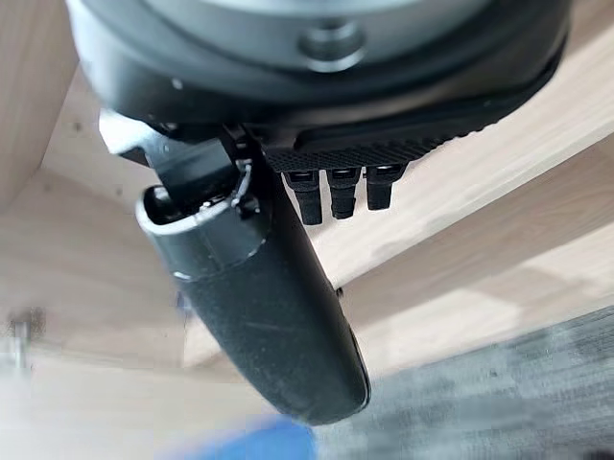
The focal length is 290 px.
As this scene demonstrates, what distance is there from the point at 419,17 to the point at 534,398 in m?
0.710

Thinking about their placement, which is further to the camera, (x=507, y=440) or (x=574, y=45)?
(x=507, y=440)

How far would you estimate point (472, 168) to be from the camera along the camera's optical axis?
298 millimetres

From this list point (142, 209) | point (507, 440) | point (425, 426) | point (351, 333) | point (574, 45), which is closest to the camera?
point (142, 209)

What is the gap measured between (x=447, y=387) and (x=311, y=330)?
0.711m

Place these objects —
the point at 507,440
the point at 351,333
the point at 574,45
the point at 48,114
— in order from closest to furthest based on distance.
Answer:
the point at 351,333 < the point at 574,45 < the point at 48,114 < the point at 507,440

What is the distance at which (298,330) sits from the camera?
7.2 cm

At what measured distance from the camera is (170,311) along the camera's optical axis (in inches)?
24.08

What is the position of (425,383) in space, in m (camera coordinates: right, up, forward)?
(0.275, -0.331, 0.673)

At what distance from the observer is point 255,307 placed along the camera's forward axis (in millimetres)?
68

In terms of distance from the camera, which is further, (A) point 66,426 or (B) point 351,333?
(A) point 66,426

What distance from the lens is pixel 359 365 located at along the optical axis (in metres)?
0.088

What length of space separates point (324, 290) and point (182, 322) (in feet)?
2.066

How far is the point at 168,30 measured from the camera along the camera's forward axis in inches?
1.71

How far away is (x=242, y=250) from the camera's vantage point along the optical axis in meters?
0.061

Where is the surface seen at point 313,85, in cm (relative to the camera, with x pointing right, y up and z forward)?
(0.1, 2.6, 4.9)

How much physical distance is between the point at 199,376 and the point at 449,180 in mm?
579

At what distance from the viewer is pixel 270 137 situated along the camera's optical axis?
0.206ft

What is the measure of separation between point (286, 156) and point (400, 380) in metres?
0.776

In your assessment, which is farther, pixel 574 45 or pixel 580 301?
pixel 580 301

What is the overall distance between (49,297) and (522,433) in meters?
0.857

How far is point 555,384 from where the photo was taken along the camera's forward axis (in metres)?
0.517

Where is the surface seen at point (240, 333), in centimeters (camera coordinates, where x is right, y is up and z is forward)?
(-1.6, -2.3, 7.1)
